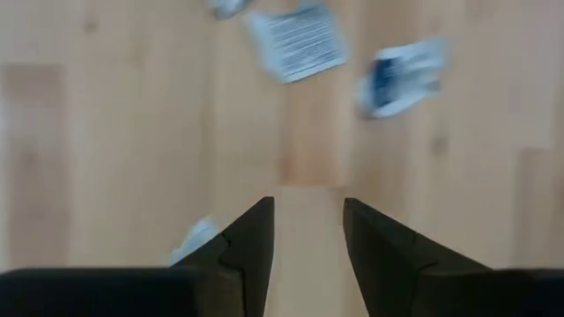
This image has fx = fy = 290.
Checking pixel [515, 230] against pixel [352, 246], the one with less depth is pixel [352, 246].
The estimated depth of pixel [268, 110] from the camera is 18 cm.
The estimated depth of pixel [471, 173] from the camera is 18 cm.
The direct distance between pixel [352, 246] and pixel [95, 204] works out to 17 cm.
The 3D distance between pixel [515, 230] and pixel [431, 26] comes to 14 cm.
Measured from the camera, pixel [431, 26] is 18 cm away.
